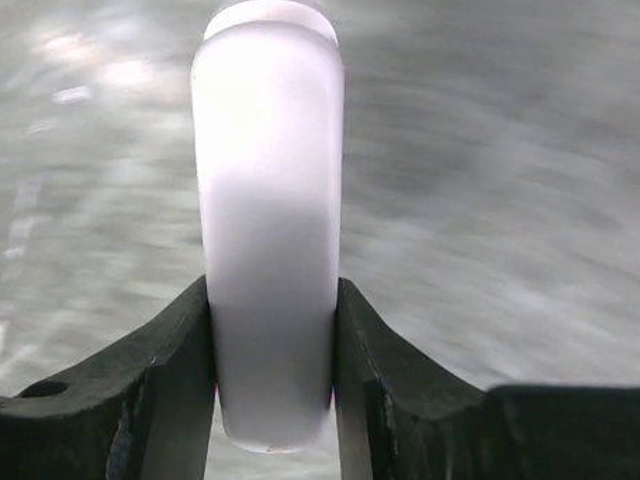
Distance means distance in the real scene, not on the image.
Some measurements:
The point at (18, 225) and the point at (213, 0) sit about 13.4 centimetres from each other.
The scene depth at the point at (47, 285) is 25.8 centimetres.
From the lens, the point at (86, 380) is about 7.8 centimetres away.
